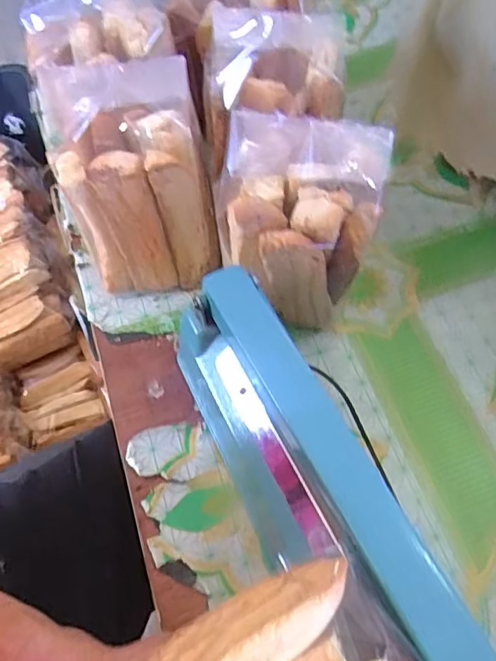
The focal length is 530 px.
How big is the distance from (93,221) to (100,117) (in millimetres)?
78

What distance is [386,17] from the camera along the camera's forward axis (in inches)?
26.23

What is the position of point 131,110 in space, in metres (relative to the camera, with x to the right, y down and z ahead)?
(-0.084, -0.158, 0.378)

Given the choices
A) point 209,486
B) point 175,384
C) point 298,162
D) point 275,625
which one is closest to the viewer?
point 275,625

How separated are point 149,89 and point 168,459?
271mm

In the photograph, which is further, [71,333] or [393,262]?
[71,333]

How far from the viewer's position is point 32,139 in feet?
4.047

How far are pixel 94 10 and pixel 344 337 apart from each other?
0.346 meters

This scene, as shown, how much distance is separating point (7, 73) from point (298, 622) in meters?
1.258

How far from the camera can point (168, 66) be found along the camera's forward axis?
36.6 centimetres

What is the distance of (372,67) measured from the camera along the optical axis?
0.597 metres

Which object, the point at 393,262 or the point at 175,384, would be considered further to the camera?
the point at 393,262

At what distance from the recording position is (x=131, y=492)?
1.295 ft

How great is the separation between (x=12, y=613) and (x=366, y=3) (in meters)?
0.761

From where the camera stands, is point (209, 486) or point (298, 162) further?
point (209, 486)

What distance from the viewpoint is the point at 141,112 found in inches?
15.04

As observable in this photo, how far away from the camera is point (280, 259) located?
0.369 meters

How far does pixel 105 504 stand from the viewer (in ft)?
1.544

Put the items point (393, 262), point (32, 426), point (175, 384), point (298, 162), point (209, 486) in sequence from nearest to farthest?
point (298, 162) → point (209, 486) → point (175, 384) → point (393, 262) → point (32, 426)

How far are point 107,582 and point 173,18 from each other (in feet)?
1.636

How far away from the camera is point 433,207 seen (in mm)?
520

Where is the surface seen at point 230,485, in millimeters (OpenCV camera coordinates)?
(-13, 116, 394)

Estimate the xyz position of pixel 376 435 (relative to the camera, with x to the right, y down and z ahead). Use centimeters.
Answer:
(10.1, 8.3, 41.6)
